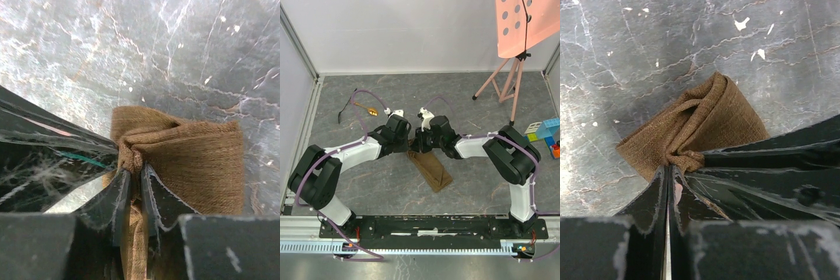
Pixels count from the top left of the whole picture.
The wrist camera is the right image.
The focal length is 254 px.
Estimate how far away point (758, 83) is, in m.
0.183
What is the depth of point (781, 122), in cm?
19.6
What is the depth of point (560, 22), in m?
0.145
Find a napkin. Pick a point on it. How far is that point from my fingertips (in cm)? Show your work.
Where the fingertips would meet: pixel (668, 172), depth ≈ 14.9 cm
Napkin: pixel (709, 119), depth ≈ 15.3 cm
Forward = object depth − fingertip depth = 15.3 − 14.9 = 0.4 cm
Right of the fingertips ≈ 2.5 cm
Down from the fingertips ≈ -3.1 cm
Total distance = √(forward² + right² + down²) = √(0.4² + 2.5² + (-3.1)²) = 4.0 cm
